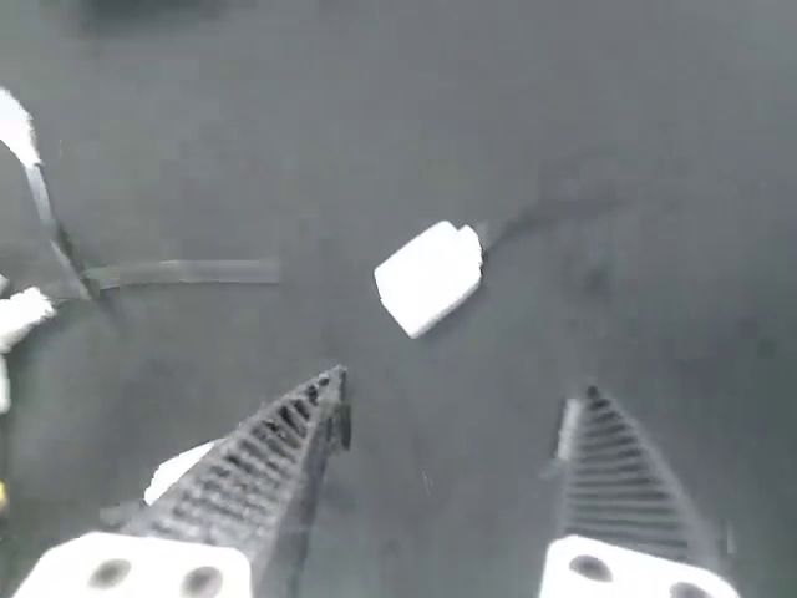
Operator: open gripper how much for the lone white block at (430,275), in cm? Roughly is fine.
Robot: To fit around the lone white block at (430,275), the fingers should spread 4 cm.
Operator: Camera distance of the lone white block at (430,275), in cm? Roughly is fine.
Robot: The lone white block at (430,275) sits 29 cm from the camera.
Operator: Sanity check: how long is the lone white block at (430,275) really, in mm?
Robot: The maximum extent of the lone white block at (430,275) is roughly 61 mm.
